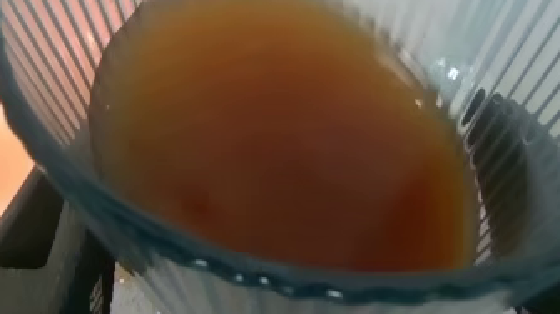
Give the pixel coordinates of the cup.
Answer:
[361, 109]

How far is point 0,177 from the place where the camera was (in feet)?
0.855

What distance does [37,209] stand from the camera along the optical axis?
8.5cm

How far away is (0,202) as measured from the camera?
0.255 m

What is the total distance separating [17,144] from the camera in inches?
10.62
